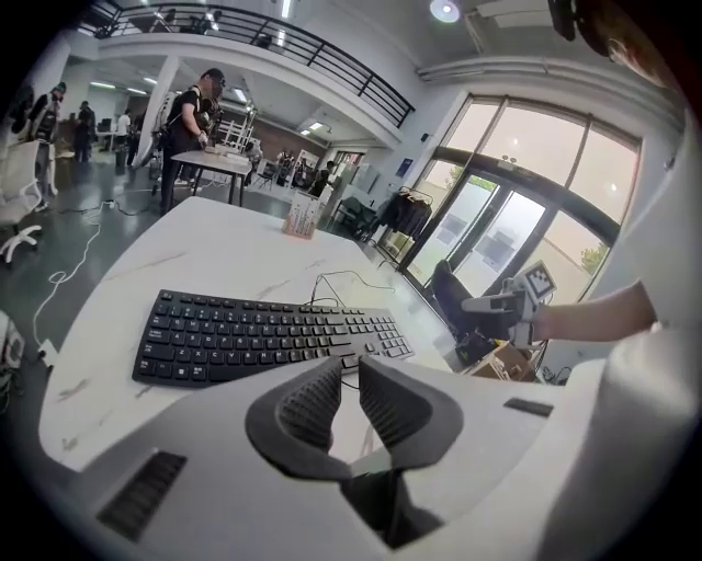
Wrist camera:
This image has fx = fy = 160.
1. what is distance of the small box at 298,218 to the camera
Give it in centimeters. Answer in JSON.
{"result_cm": 50.7}
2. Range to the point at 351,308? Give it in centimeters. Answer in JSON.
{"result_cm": 31.6}
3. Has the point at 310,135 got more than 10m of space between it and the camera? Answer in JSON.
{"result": false}
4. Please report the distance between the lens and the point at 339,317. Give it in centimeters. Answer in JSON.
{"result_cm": 28.1}
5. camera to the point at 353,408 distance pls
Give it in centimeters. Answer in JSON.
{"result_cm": 18.4}
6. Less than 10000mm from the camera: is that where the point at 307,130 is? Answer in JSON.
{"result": true}
